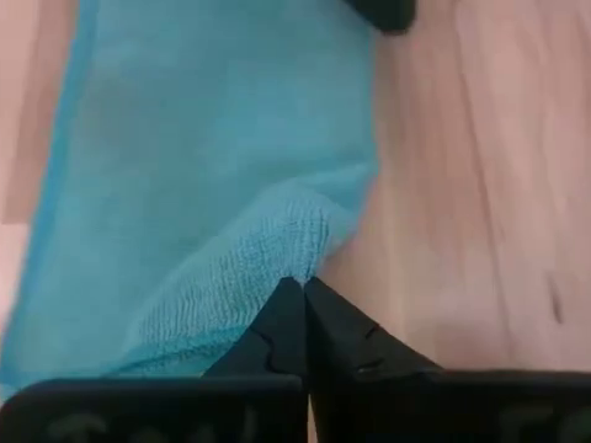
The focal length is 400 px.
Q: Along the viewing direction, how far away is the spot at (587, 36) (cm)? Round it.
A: 17 cm.
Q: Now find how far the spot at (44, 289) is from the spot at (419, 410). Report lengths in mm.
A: Straight line: 161 mm.
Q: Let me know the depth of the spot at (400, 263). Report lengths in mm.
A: I'd estimate 150 mm.
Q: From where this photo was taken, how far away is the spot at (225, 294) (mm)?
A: The depth is 110 mm.
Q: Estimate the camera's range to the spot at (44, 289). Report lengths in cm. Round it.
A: Somewhere near 15 cm.
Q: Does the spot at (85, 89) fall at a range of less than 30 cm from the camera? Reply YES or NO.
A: YES
